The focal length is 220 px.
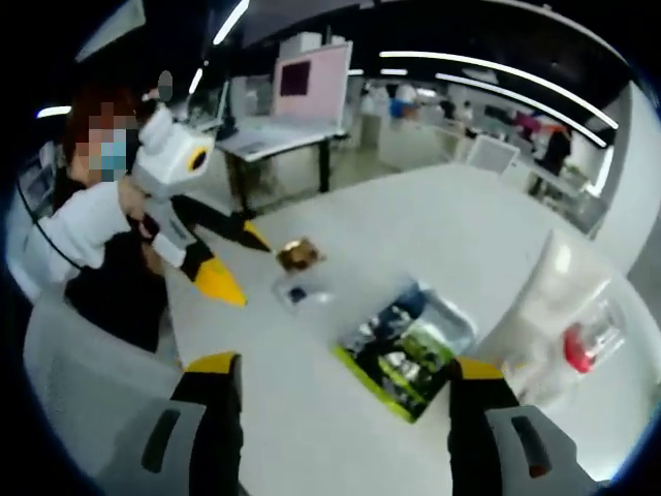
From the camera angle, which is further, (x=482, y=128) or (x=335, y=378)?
(x=482, y=128)

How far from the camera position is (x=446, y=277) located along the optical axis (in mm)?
308

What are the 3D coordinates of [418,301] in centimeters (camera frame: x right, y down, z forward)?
(9.7, 5.6, 26.9)

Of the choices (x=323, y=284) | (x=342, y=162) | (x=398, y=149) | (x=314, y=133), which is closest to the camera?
(x=323, y=284)

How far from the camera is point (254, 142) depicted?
43.5cm

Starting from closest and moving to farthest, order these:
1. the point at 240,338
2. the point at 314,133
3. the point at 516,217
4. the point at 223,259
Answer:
1. the point at 240,338
2. the point at 223,259
3. the point at 314,133
4. the point at 516,217

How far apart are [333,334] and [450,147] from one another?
2572 millimetres

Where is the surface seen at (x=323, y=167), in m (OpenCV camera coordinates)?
(-0.070, -0.311, 0.710)

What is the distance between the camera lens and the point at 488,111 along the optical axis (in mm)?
2717

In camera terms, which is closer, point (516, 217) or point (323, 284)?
point (323, 284)

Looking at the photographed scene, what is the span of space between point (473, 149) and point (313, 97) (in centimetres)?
132.8

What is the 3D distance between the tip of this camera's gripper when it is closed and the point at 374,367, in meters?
0.098

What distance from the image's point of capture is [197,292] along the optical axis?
0.267 m

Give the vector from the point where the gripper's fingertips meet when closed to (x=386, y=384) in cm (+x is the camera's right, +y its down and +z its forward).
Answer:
(3.1, 7.1, 6.2)

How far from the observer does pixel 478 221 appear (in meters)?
0.447

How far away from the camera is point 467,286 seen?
294 millimetres

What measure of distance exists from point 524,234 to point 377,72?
4568 millimetres

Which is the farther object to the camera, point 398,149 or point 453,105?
point 453,105

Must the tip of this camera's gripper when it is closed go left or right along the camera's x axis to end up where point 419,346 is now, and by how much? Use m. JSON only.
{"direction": "right", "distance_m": 0.073}

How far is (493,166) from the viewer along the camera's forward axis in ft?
4.428

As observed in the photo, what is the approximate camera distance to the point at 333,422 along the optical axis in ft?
0.532

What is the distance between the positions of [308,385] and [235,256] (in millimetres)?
236

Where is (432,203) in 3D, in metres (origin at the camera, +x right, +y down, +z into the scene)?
(0.215, -0.134, 0.494)

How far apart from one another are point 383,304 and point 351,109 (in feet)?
11.139

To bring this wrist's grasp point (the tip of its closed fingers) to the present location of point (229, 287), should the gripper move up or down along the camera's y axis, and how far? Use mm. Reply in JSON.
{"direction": "up", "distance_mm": 31}

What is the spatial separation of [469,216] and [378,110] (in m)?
2.759

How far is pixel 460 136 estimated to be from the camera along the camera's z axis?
6.277 feet
